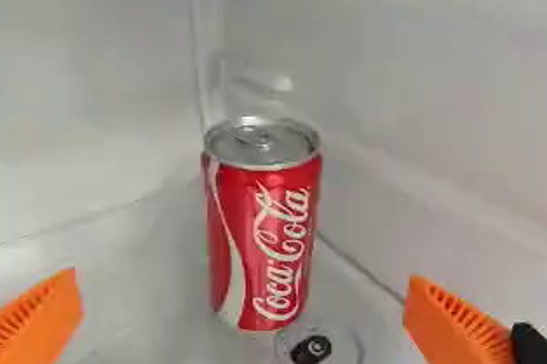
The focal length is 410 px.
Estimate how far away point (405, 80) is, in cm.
19.8
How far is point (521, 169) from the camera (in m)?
0.165
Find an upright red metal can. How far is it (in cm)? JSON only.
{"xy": [263, 234], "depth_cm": 18.8}
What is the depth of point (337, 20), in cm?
22.1
